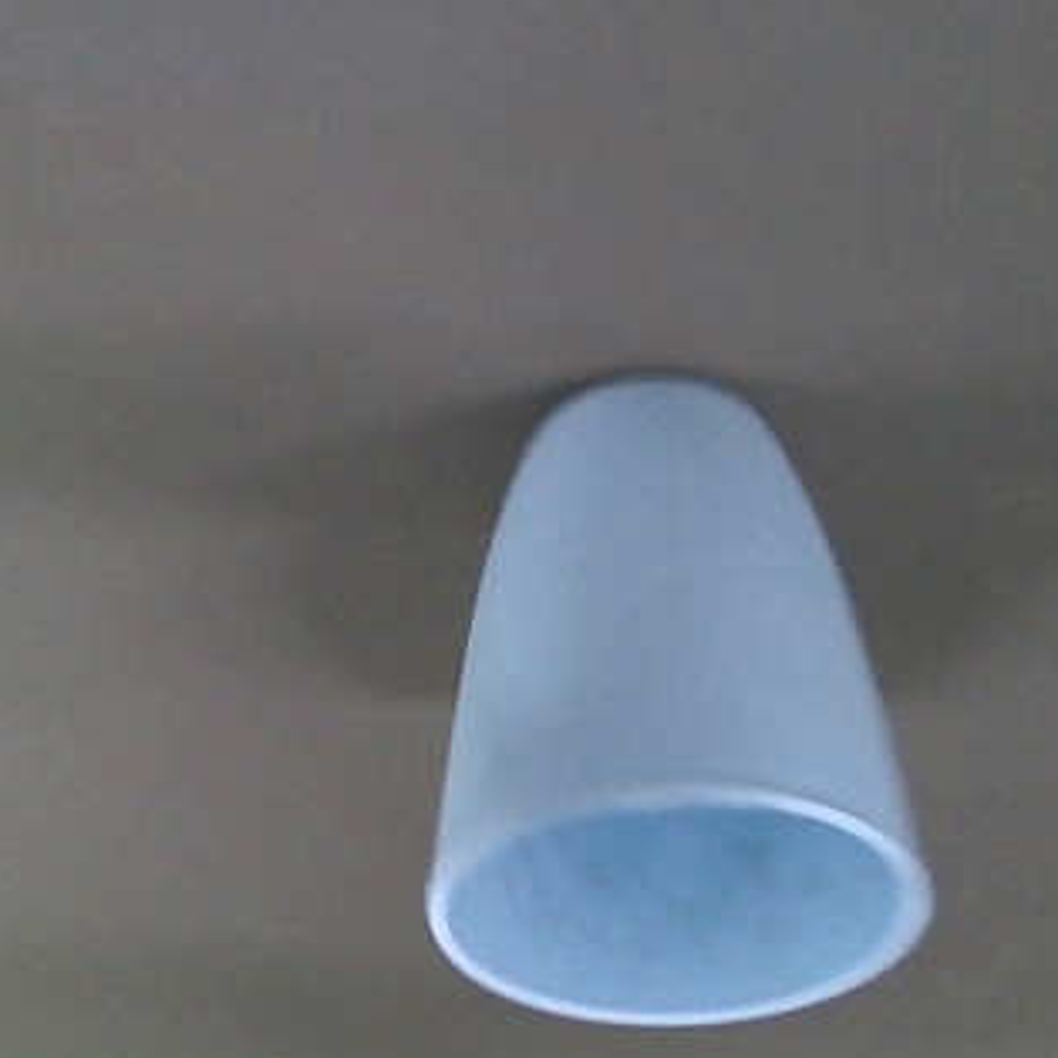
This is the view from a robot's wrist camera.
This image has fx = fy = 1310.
### teleop here, will the cup fit between the pads at 4.4 inches open?
[A] No [B] Yes
[B] Yes

### Please, the length of the cup?
[A] 4.6 inches [B] 2.6 inches
[A] 4.6 inches

